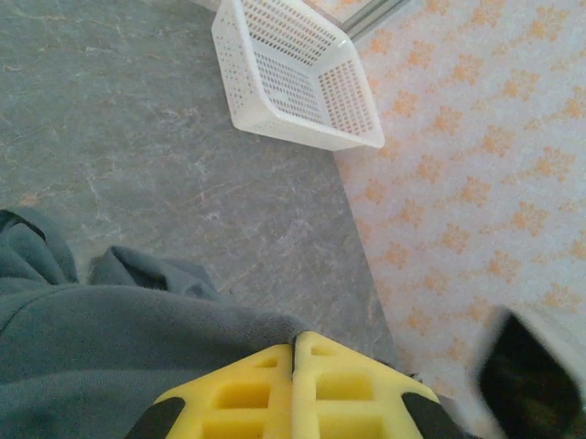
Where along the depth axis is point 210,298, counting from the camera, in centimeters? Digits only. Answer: 39.8
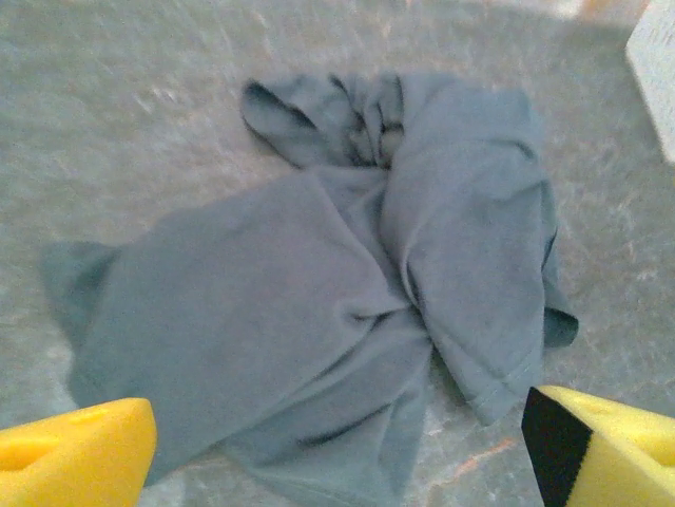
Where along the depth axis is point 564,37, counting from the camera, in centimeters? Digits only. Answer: 52.6
